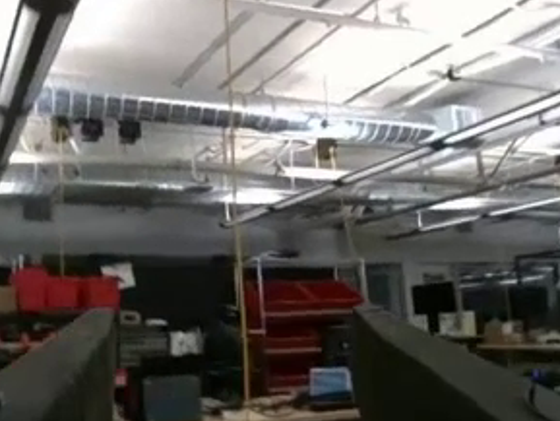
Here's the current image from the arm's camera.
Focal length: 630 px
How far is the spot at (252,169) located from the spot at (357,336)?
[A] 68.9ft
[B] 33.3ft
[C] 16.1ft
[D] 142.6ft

[C] 16.1ft

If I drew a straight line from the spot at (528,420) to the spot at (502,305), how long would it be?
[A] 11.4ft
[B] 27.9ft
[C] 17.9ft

[C] 17.9ft

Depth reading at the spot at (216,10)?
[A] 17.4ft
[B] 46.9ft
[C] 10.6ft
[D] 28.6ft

[C] 10.6ft

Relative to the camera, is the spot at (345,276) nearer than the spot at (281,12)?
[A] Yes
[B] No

[B] No

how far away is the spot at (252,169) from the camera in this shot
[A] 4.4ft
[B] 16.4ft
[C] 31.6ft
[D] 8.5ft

[B] 16.4ft

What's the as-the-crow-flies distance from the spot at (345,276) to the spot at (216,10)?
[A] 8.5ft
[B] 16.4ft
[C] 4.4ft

[A] 8.5ft

